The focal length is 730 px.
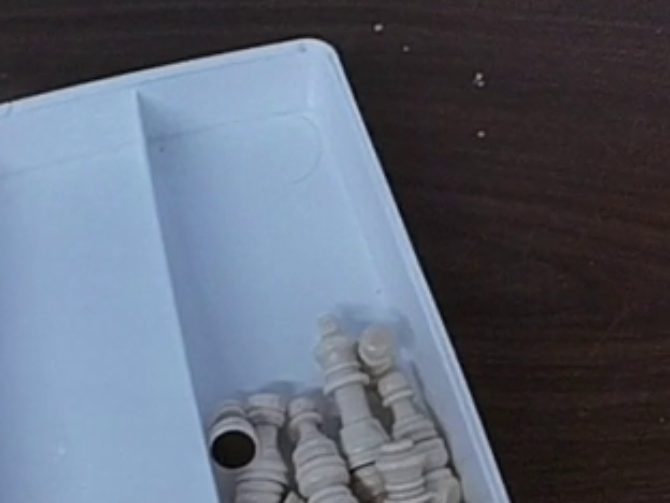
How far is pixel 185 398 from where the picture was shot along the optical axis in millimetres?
252

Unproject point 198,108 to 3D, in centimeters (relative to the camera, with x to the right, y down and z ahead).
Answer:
(-5.8, -6.1, 30.3)

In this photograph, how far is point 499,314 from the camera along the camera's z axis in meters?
0.279

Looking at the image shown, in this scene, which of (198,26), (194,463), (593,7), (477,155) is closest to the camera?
(194,463)

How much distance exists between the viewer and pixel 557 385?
265 mm

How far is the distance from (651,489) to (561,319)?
2.99 inches

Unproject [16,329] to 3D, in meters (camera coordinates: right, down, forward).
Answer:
(-0.122, 0.030, 0.260)

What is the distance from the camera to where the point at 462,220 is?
0.302 m

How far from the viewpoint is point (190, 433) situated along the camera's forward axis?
0.804 feet

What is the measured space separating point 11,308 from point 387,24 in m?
0.230

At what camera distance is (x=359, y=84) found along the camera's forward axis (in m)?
0.340

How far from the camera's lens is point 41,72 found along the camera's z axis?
1.108 ft

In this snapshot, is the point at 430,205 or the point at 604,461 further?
the point at 430,205

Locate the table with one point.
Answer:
[636, 192]

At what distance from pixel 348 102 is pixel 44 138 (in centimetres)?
13.0

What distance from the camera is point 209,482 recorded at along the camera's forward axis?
9.28 inches

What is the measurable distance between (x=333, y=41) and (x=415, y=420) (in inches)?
8.00

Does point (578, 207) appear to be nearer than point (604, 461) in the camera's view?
No
